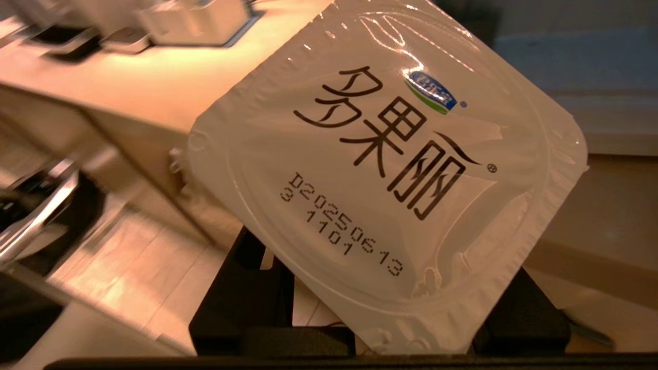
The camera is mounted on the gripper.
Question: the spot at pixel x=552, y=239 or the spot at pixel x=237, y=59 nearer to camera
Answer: the spot at pixel x=552, y=239

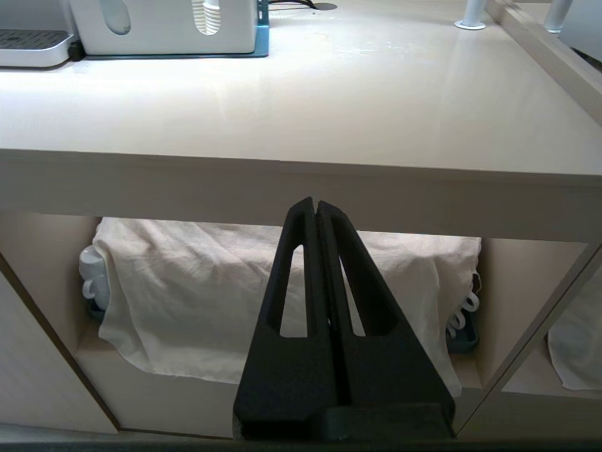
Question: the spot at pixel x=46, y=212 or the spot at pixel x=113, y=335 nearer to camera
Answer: the spot at pixel x=46, y=212

